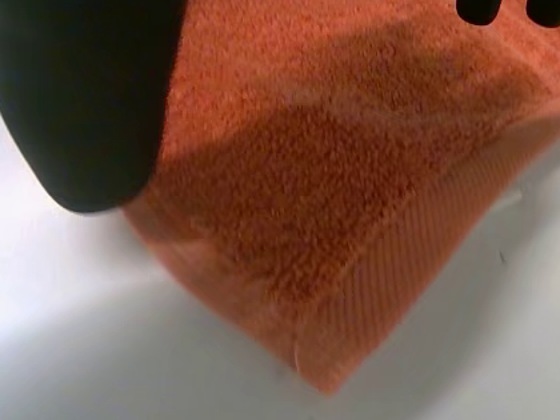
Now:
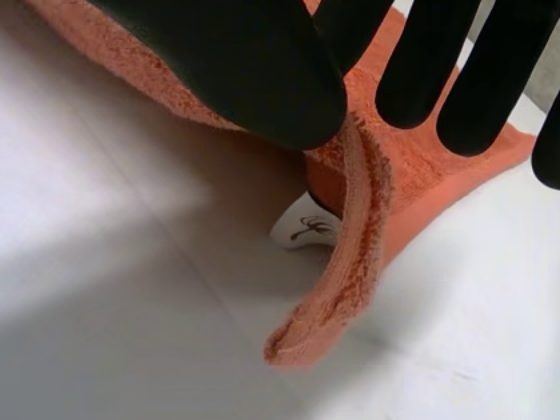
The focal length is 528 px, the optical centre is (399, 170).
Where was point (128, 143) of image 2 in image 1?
hidden
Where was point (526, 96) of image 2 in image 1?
out of view
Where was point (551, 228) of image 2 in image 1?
out of view
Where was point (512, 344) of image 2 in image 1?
out of view
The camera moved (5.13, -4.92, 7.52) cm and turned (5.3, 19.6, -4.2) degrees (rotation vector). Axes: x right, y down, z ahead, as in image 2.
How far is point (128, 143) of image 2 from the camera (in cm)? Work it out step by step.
In image 1: hidden, so can't triangulate
Depth by eye ≈ 18.5 cm
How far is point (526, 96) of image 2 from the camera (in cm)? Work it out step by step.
In image 1: out of view, so can't triangulate
Depth by eye ≈ 64.0 cm
